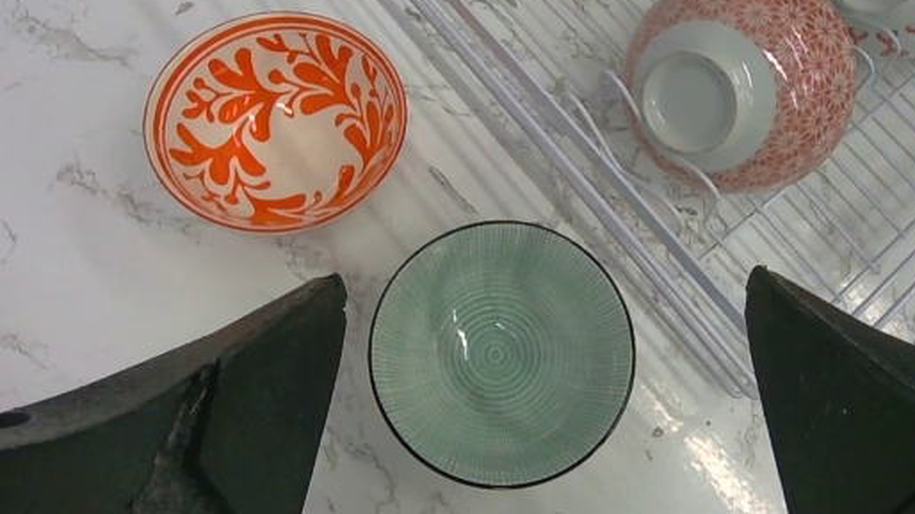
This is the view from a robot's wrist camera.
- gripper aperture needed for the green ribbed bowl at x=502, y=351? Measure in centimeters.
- Somewhere near 11.1 cm.
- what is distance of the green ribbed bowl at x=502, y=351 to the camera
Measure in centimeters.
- Estimated at 33.6 cm.
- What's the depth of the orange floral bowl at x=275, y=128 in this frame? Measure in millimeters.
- About 360 mm from the camera.
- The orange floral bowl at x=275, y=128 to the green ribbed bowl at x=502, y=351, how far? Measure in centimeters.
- Looks like 16.4 cm.
